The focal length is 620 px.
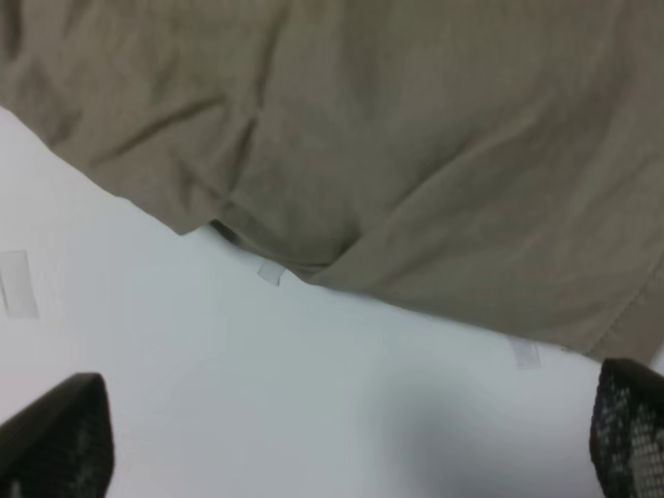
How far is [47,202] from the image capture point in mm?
274

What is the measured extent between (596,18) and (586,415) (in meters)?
0.157

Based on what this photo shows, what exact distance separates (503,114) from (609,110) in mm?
38

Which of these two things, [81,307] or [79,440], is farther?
[81,307]

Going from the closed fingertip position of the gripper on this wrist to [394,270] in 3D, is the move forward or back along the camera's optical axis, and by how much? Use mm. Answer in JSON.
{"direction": "forward", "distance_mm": 109}

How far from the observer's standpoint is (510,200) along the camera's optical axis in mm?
231

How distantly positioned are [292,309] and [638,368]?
0.169m

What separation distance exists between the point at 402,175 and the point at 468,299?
5.3cm

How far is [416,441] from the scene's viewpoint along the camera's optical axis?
270 millimetres

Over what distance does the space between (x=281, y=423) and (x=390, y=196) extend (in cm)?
11.8

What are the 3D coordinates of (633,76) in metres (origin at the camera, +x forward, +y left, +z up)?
(0.224, -0.108, 0.062)

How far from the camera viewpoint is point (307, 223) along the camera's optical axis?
23.0 centimetres

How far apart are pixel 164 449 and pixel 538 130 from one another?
213 millimetres

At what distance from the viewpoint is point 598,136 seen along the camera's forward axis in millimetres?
228

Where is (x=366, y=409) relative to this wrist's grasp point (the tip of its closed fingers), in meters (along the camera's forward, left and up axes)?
(0.151, -0.011, -0.037)

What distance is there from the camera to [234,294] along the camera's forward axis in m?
0.269

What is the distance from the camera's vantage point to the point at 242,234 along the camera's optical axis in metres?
0.231

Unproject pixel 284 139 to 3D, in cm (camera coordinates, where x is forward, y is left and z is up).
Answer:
(22.7, 1.6, 4.1)

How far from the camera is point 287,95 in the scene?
222 mm

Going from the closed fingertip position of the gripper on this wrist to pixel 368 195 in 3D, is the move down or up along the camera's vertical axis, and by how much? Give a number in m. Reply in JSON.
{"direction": "up", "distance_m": 0.051}

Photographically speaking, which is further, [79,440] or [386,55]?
[386,55]

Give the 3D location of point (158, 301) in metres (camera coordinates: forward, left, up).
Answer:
(0.276, 0.076, -0.022)

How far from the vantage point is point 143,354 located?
0.926 feet

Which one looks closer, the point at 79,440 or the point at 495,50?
the point at 79,440

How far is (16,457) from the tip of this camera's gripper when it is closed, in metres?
0.058
